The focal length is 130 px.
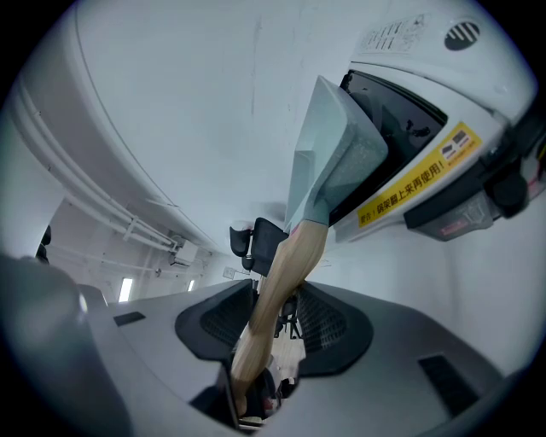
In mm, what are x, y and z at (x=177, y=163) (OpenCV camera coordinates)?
(-694, -379, 750)

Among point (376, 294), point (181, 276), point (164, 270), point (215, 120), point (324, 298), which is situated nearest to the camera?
point (324, 298)

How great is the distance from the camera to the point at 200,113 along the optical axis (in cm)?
44.0

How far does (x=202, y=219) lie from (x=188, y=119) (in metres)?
1.351

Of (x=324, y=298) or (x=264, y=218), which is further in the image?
(x=264, y=218)

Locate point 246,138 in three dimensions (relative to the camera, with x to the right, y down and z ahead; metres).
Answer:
(-0.131, -0.362, 0.537)

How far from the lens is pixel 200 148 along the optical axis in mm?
626

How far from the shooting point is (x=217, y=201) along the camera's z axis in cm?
111.7

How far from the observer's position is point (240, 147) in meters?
0.586

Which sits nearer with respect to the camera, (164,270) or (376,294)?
(376,294)

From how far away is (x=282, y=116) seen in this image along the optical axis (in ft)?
1.365

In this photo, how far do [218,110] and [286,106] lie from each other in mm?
285

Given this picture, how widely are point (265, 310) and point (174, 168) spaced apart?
44.46 inches

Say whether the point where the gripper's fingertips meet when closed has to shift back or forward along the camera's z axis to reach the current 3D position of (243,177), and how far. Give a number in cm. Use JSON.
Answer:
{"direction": "forward", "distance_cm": 68.8}

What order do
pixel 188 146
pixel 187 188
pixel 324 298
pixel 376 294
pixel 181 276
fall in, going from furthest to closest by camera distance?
pixel 181 276 > pixel 187 188 > pixel 188 146 > pixel 376 294 > pixel 324 298

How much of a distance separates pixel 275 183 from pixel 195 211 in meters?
1.142

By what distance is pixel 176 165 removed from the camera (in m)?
0.765

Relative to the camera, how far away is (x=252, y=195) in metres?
0.944

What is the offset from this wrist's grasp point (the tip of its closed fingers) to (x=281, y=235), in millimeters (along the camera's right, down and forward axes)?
(55, 97, 921)

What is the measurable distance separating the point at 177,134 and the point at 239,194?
0.580m

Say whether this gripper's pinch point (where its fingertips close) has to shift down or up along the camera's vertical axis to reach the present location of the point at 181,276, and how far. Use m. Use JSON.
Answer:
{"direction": "down", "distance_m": 1.968}

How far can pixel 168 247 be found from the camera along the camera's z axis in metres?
2.446

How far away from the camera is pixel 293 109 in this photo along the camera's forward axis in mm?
383

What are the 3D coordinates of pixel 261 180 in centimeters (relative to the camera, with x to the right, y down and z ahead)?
(-8.6, -22.6, 78.5)

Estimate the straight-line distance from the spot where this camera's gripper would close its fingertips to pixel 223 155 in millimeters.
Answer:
734

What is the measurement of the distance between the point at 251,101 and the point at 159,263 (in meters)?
3.965

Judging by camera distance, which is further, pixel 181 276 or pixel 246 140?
pixel 181 276
